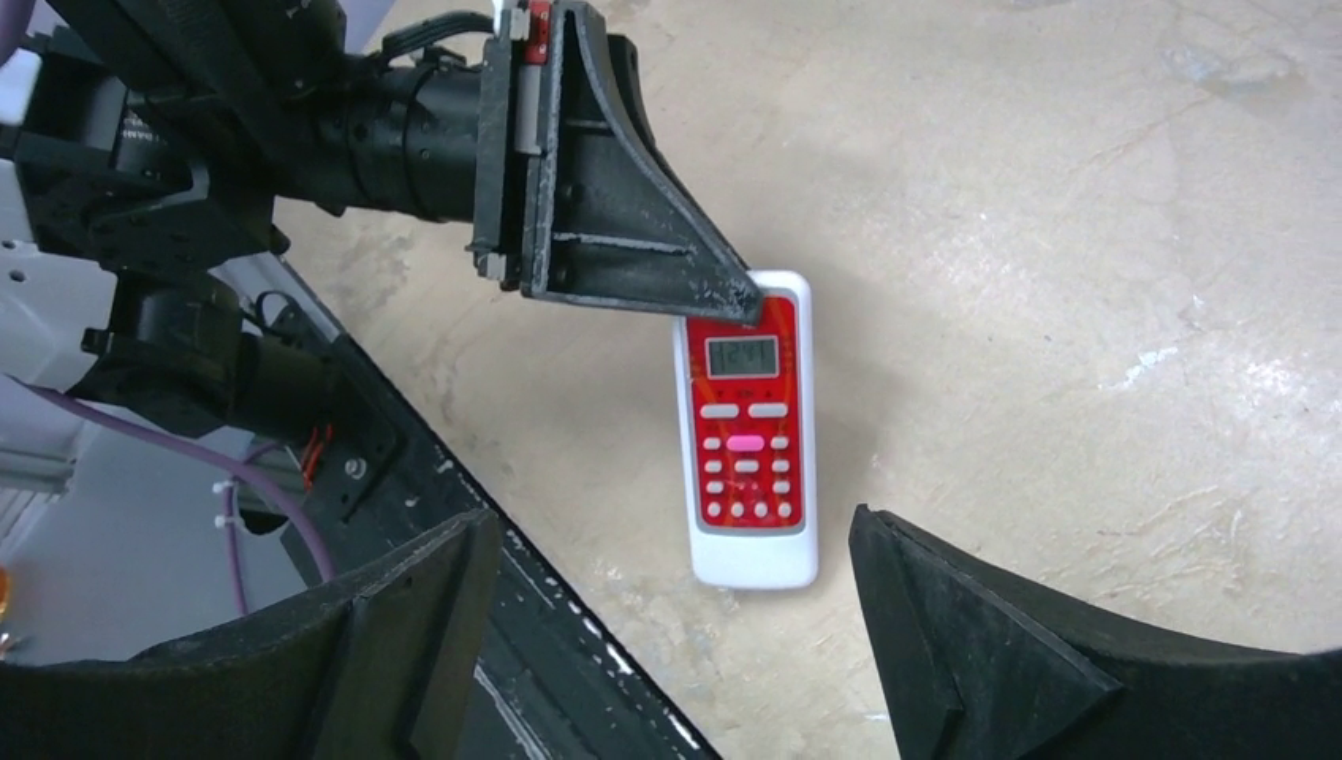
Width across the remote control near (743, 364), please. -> 2.0 in.
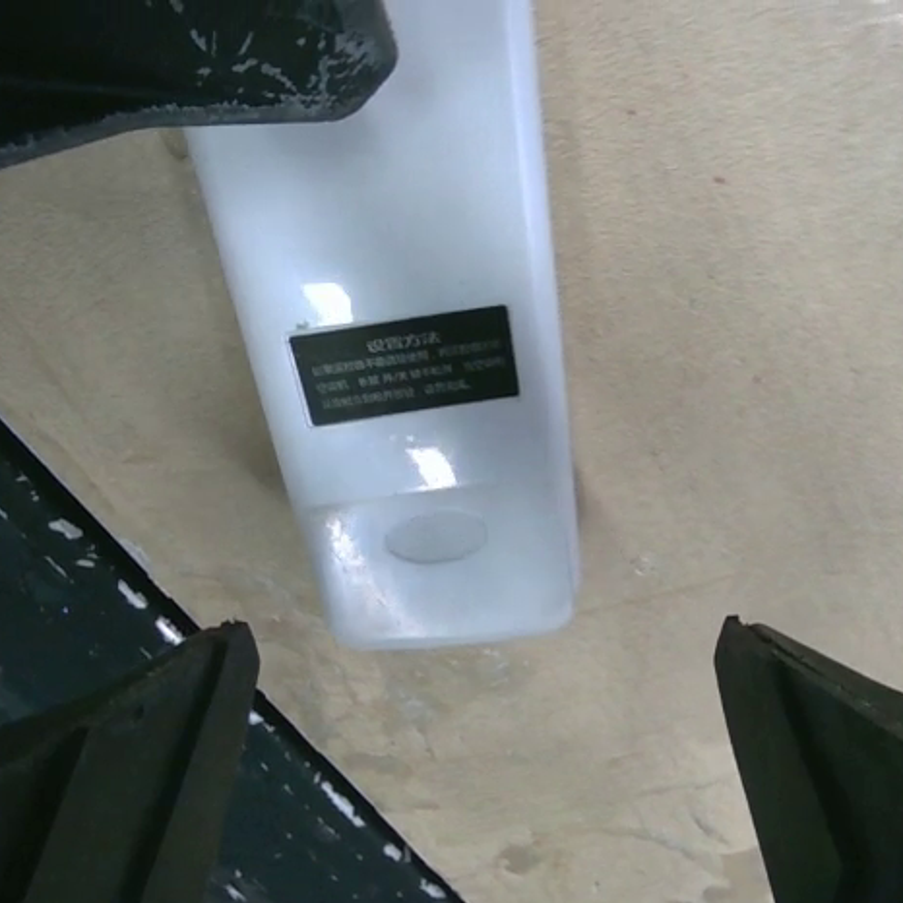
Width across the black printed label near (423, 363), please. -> 0.6 in.
